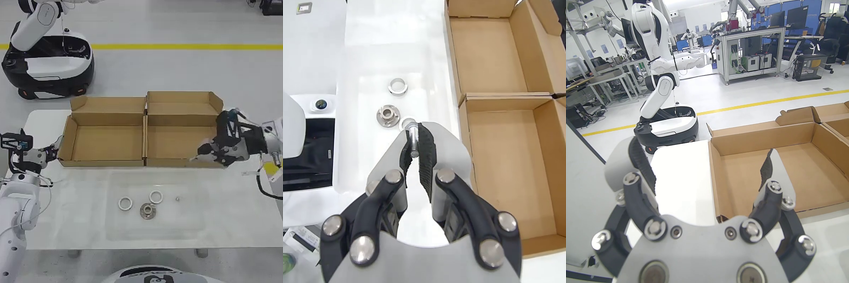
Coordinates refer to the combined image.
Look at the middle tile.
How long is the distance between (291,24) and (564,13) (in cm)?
198.1

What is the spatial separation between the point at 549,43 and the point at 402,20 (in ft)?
1.699

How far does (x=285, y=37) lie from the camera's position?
1.180m

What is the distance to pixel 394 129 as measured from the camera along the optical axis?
411 millimetres

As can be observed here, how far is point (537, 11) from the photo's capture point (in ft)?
1.588

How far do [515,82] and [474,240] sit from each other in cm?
49.7

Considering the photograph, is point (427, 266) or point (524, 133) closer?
point (427, 266)

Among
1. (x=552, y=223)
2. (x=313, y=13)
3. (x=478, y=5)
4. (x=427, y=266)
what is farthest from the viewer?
(x=313, y=13)

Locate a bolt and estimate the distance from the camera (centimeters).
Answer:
(413, 135), 12.6 centimeters

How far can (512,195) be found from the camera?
1.288 ft

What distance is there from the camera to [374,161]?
1.296ft

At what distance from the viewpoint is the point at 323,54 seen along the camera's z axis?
1152 millimetres

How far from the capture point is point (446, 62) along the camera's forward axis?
458 millimetres

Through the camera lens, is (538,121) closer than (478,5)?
Yes

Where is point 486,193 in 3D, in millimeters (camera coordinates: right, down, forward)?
(138, 118, 391)

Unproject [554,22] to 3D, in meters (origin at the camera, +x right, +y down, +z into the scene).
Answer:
(0.452, -0.414, 0.538)

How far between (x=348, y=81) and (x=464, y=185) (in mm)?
443

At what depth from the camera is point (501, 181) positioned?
398 millimetres
